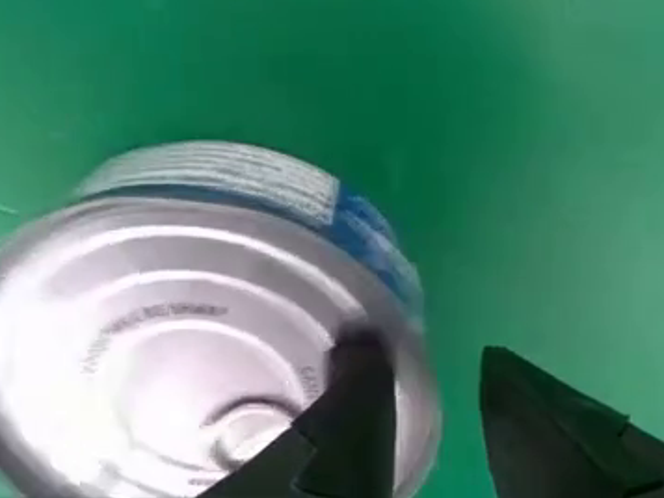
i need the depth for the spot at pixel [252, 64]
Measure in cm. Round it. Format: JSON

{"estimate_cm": 11}

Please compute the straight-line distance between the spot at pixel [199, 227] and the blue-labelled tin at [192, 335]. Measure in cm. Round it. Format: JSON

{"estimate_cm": 2}

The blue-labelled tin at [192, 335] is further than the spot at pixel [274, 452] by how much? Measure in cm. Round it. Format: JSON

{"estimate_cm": 4}

